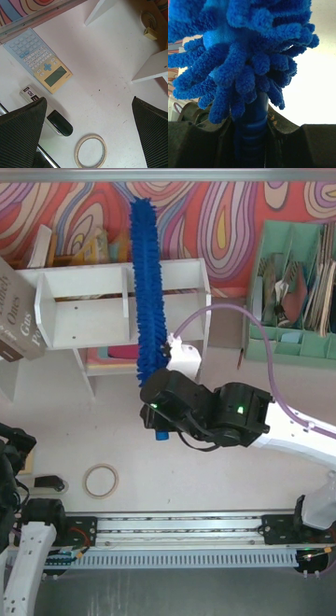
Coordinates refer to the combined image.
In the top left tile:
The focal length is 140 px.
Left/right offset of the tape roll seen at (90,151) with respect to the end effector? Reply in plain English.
Seen from the wrist camera, the tape roll seen at (90,151) is offset from the fingertips by 0.002 metres to the right.
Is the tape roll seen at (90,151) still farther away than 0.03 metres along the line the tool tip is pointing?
no
